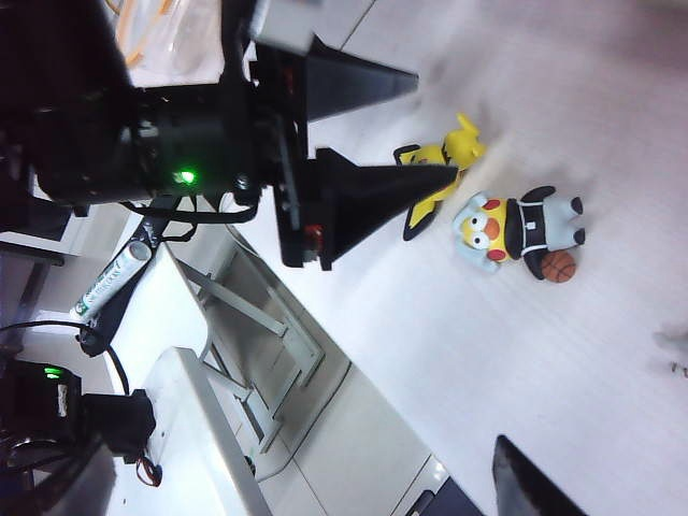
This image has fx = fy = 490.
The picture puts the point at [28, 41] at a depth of 17 cm.
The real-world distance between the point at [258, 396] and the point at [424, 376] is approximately 146 cm.
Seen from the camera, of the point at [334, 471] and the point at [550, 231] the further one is the point at [334, 471].
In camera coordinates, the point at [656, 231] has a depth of 22 cm.
